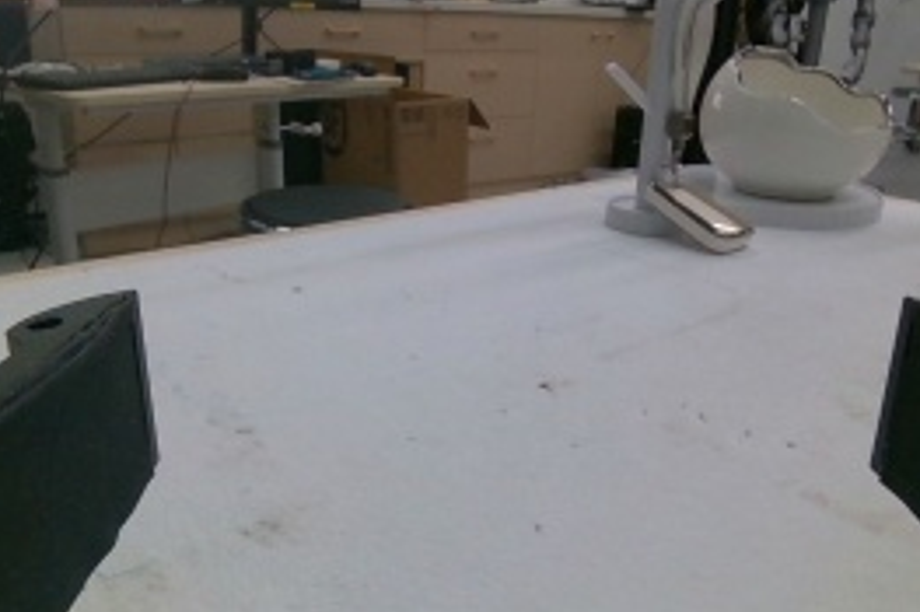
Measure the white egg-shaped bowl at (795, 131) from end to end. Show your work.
Physical size: about 12.3 cm
Endpoints: (708, 97), (867, 170)
Size in pixels = sqrt((867 - 708)^2 + (170 - 97)^2) = 175 px
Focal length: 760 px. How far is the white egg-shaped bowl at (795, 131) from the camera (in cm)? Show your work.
Depth = focal length * physical size / size in pixels = 760 * 12.3 / 175 = 53.4 cm
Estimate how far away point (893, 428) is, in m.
0.090
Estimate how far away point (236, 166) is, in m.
2.128
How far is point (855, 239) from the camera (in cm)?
51.6
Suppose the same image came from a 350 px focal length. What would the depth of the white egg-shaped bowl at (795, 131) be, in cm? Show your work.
Depth = focal length * physical size / size in pixels = 350 * 12.3 / 175 = 24.6 cm
